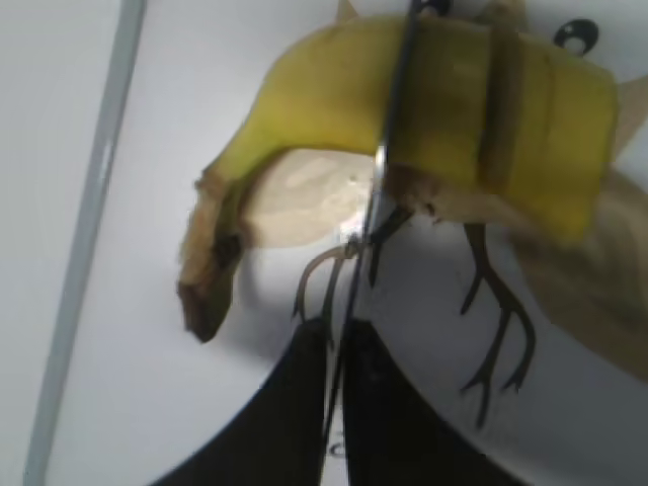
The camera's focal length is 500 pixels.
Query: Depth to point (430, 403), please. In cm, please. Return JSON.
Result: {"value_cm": 14.5}
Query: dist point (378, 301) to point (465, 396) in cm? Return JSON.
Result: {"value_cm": 3.7}
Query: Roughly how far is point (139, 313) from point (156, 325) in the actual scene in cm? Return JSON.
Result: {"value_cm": 0.7}
